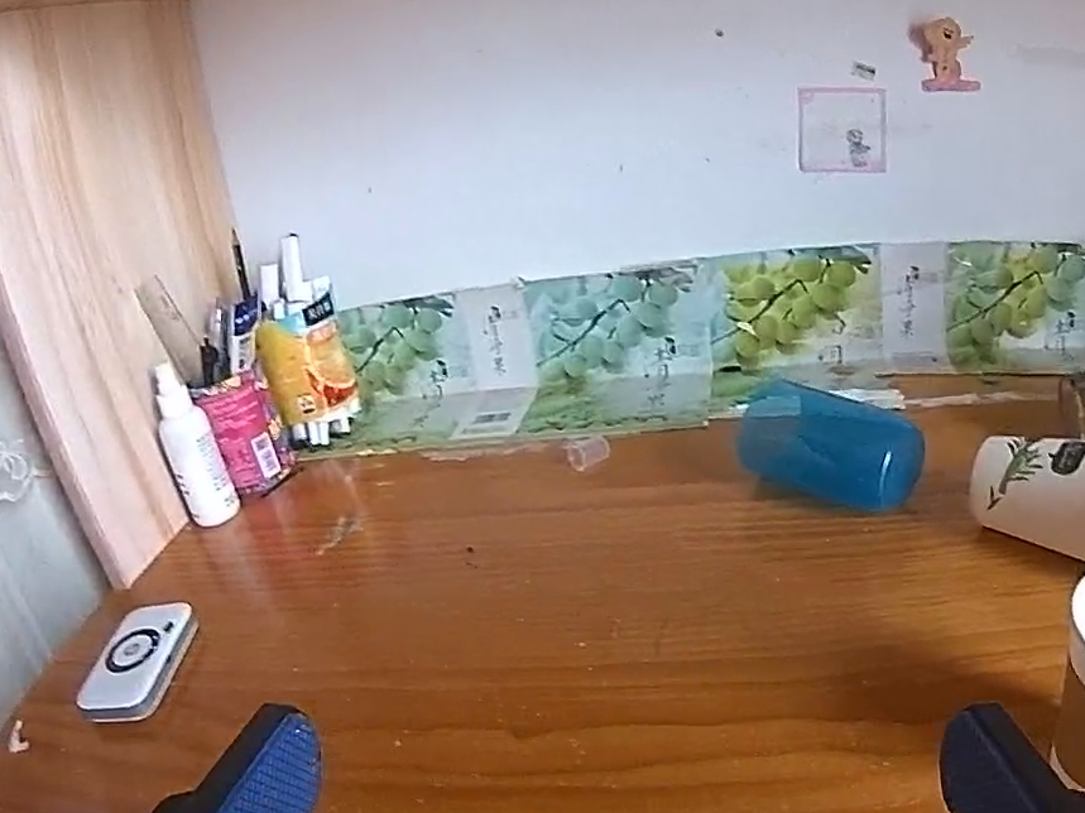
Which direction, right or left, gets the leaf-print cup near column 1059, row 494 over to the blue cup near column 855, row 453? Left
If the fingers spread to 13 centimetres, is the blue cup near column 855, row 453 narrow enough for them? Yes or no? Yes
